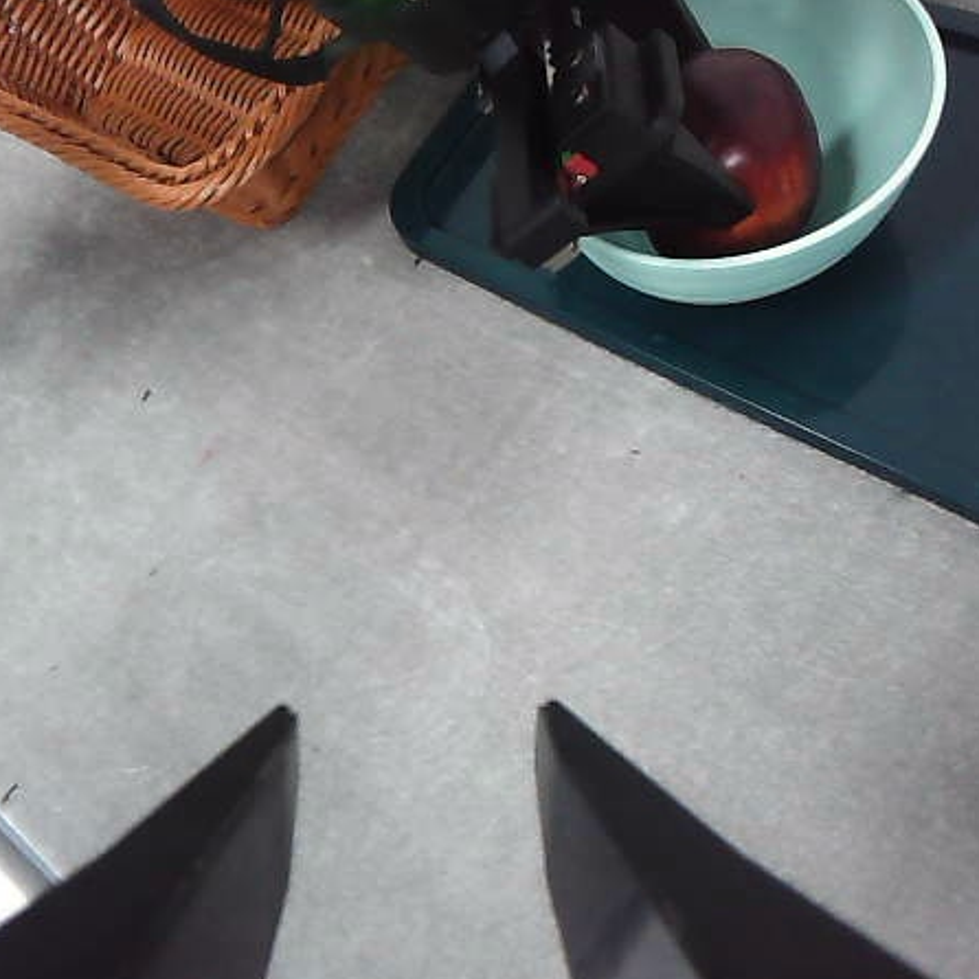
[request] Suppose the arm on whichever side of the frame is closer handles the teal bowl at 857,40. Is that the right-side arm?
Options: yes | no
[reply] yes
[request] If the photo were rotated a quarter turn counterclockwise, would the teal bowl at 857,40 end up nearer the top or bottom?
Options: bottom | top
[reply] top
